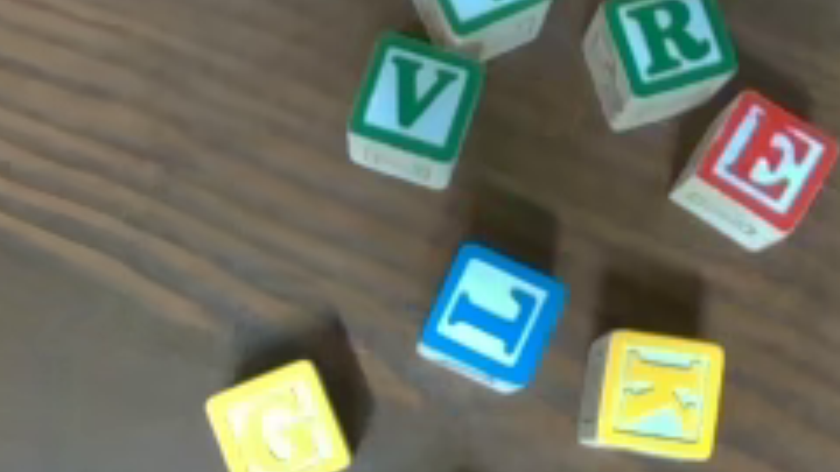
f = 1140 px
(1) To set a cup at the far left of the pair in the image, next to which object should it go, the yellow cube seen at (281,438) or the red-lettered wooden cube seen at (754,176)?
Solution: the yellow cube
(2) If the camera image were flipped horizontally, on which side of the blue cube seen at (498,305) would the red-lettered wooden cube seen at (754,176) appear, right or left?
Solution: left
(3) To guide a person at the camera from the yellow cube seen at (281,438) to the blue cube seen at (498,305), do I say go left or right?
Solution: right
